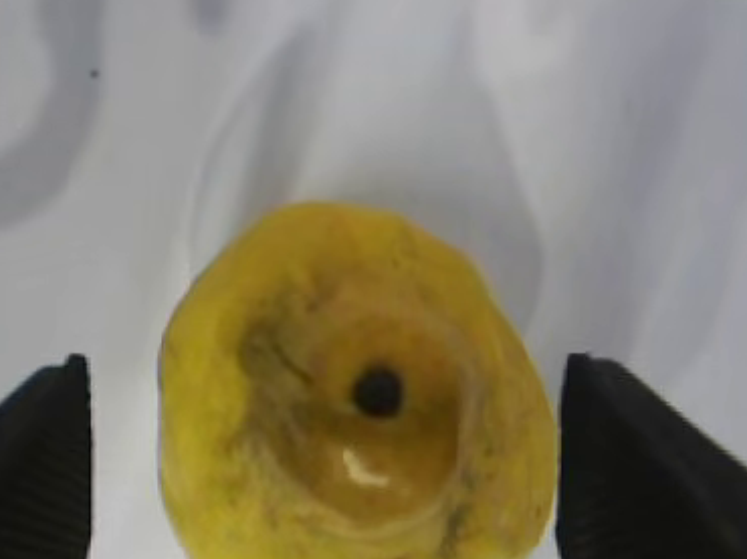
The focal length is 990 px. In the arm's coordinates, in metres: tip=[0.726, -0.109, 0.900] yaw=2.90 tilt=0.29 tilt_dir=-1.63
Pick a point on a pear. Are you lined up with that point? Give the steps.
Pear: at (358, 418)
Where the gripper would land: (324, 399)
Error right in the image: about 0.005 m
Error up in the image: about -0.003 m
Image right, in the arm's axes = (cos(yaw), sin(yaw)) = (cos(2.90), sin(2.90)) = (-0.971, 0.239)
Image up, in the arm's axes = (-sin(yaw), cos(yaw)) = (-0.239, -0.971)
Move = error right * image right + error up * image up = 0.005 * (-0.971, 0.239) + (-0.003) * (-0.239, -0.971) = (-0.004, 0.004) m
Target = tip + move = (0.726, -0.109) + (-0.004, 0.004) = (0.722, -0.105) m
Distance to move = sqrt((-0.004)^2 + 0.004^2) = 0.006 m
Lined up (within 0.02 m)? 0.006 < 0.02, so yes
